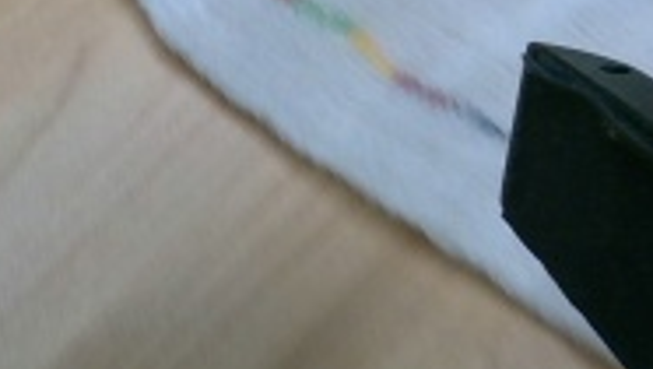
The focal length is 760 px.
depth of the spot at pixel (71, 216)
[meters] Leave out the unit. 0.134
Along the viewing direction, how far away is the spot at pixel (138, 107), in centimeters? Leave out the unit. 14.6
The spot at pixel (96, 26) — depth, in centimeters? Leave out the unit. 15.2
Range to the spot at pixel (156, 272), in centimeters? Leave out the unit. 13.2
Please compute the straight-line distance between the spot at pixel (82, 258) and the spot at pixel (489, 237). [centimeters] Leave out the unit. 7.3
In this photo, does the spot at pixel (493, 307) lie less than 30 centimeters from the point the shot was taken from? Yes
